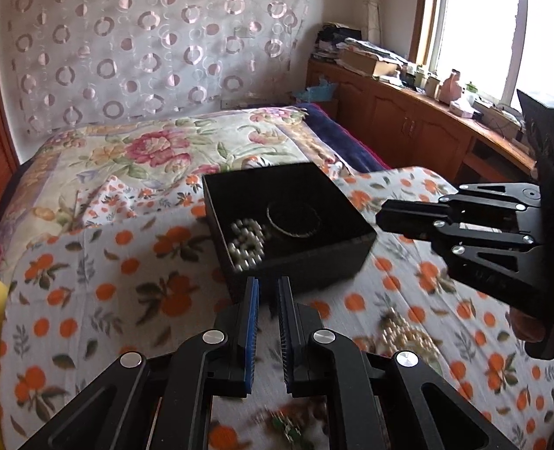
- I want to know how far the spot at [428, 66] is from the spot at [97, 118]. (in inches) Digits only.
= 97.9
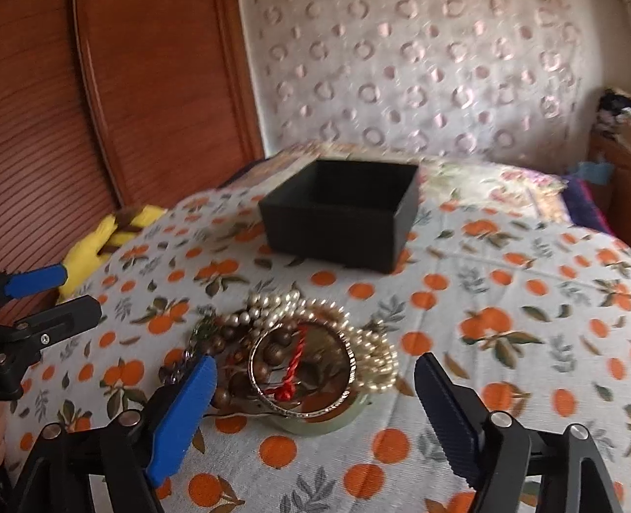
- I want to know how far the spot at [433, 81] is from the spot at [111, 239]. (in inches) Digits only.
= 77.0
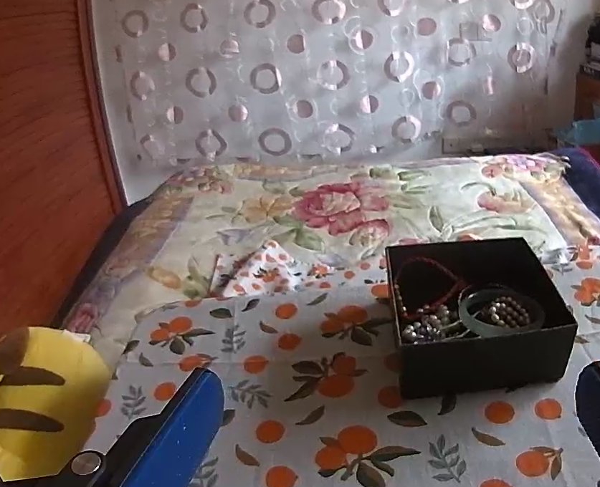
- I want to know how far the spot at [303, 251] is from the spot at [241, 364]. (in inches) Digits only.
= 27.0
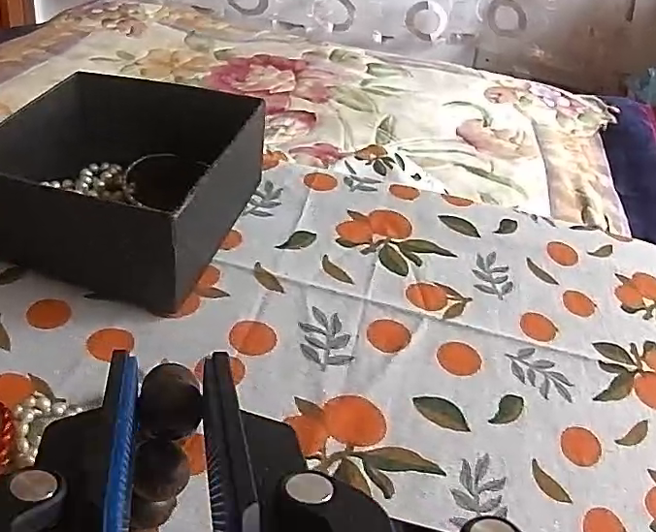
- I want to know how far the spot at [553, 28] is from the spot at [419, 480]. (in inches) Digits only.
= 80.0
